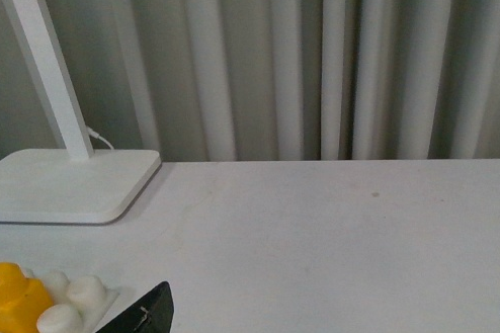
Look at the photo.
To be level with the yellow block near (3, 294), the gripper must still advance 13.0 centimeters.
Before approaching the yellow block near (3, 294), the arm must first move 21.1 centimeters left and 12.3 centimeters down.
